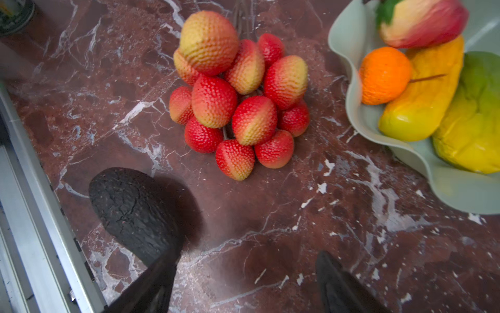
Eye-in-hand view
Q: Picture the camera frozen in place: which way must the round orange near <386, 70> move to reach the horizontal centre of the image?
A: left
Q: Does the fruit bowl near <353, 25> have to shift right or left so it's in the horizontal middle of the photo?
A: left
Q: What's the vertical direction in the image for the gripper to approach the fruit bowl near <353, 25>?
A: up
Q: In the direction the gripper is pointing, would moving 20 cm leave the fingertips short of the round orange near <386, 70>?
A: No
